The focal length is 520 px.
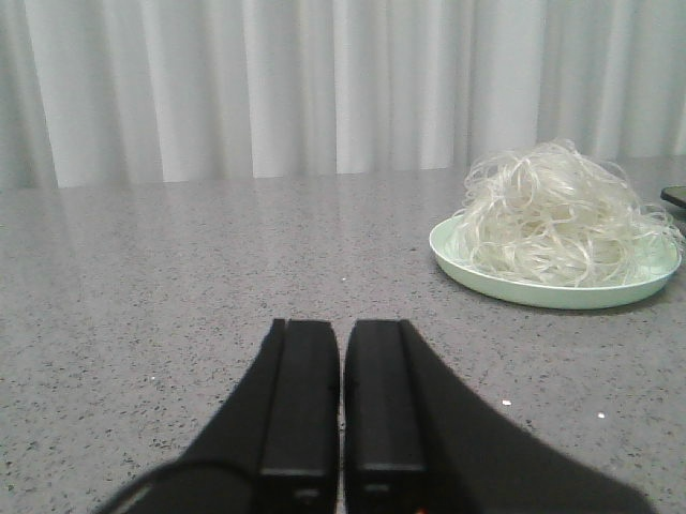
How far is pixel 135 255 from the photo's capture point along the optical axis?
491mm

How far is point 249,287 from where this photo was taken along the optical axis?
0.412 metres

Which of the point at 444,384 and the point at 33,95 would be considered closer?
the point at 444,384

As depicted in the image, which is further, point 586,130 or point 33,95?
point 586,130

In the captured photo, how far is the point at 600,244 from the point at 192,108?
59.4 centimetres

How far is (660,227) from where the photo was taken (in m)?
0.411

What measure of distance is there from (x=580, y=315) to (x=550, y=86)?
54.6 cm

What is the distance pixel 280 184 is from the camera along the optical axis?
749 mm

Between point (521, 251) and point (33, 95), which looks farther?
point (33, 95)

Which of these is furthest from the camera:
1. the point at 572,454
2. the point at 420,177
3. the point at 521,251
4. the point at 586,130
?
the point at 586,130

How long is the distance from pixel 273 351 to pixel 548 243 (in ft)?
1.038

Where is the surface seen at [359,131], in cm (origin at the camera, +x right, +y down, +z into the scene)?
(2.4, -15.3, 78.5)

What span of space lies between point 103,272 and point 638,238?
1.407 feet

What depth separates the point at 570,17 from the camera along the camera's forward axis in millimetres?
765

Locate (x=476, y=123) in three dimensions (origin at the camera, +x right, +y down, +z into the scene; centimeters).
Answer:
(20.6, -17.0, 81.7)

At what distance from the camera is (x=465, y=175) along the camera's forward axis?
0.749 metres

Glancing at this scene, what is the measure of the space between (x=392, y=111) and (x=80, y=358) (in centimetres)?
59.5

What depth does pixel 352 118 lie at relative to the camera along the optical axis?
775mm

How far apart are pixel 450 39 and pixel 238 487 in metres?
0.767

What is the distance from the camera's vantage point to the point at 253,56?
0.734 m

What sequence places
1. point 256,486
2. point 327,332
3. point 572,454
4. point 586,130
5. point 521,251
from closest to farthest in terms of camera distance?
point 256,486 → point 327,332 → point 572,454 → point 521,251 → point 586,130

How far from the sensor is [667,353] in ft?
0.988

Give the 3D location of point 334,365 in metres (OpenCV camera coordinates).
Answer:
(-0.002, 0.025, 0.097)
